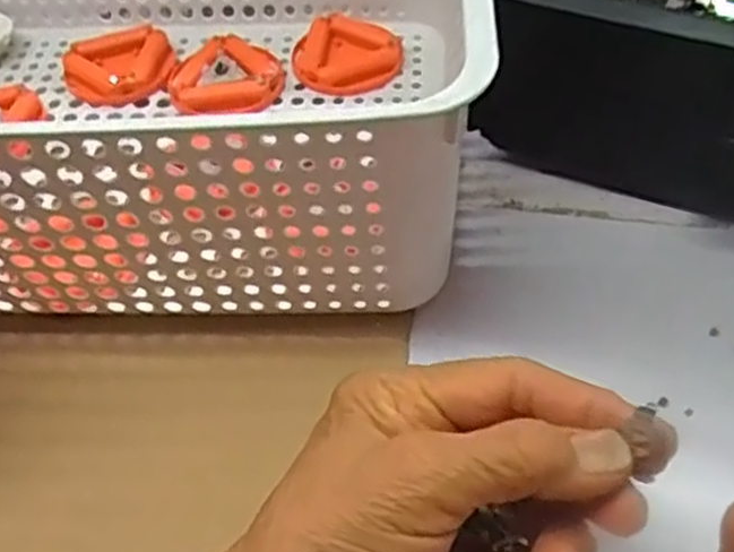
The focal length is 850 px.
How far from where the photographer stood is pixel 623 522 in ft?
0.78

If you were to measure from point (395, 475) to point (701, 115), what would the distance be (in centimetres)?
27.5

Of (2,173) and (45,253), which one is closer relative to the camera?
(2,173)

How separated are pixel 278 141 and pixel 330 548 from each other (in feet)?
0.45

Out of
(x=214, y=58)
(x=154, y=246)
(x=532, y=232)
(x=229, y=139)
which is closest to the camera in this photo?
(x=229, y=139)

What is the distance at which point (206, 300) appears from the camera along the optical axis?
0.37 m

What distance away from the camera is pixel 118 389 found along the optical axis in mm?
363

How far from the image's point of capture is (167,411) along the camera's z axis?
35.3 cm

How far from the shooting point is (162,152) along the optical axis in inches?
11.57

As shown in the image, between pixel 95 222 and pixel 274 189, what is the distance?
0.07m

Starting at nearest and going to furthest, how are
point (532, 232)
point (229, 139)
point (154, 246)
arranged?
point (229, 139) → point (154, 246) → point (532, 232)

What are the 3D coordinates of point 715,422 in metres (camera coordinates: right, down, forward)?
(0.141, 0.059, 0.340)

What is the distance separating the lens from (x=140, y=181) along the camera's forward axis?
1.011 ft

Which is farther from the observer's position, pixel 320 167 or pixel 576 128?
pixel 576 128

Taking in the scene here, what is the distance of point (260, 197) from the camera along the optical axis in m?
0.31

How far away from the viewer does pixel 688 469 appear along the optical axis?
327 millimetres

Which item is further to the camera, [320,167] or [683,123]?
[683,123]

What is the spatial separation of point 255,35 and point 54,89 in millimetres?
123

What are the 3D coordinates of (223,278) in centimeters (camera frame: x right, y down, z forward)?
(-6.0, 0.1, 35.5)

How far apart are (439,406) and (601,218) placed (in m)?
0.20

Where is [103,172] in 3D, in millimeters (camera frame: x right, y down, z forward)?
(-93, -37, 302)

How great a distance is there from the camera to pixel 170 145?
29.3cm

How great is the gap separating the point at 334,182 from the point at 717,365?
181mm
